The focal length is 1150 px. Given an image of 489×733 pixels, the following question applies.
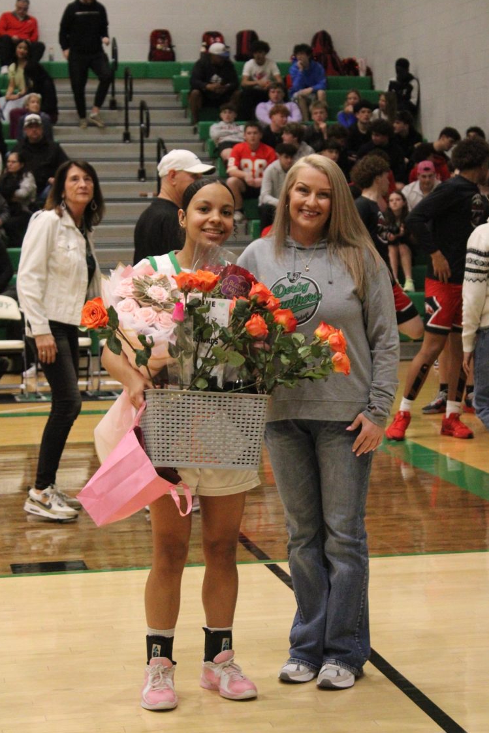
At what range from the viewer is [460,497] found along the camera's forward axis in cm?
573

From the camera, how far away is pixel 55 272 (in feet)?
16.9

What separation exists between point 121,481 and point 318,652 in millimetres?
887

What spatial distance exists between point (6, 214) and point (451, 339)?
18.3 feet

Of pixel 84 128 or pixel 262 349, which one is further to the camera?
pixel 84 128

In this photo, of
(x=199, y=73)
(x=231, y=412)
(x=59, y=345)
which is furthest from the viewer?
(x=199, y=73)

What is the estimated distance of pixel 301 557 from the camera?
3.34m

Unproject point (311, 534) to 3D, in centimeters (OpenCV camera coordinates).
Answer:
(20, 49, 334)

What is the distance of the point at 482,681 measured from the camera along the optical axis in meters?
3.35

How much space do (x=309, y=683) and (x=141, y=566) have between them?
1.38 m

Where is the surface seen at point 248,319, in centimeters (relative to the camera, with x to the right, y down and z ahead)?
(1, -12, 292)

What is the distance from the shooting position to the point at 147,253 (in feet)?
16.8

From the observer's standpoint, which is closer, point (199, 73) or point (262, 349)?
point (262, 349)

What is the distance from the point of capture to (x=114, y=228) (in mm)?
12787

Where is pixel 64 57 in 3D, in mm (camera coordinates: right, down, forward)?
(-2364, -4064, 15047)

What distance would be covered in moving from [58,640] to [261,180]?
9.23 m

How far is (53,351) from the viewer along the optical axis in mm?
5087

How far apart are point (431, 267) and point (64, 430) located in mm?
3001

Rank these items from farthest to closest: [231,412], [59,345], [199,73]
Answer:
[199,73] → [59,345] → [231,412]

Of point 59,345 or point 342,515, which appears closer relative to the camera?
point 342,515

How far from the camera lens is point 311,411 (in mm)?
3211

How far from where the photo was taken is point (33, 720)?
3086 millimetres

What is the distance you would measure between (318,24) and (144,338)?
14.8m
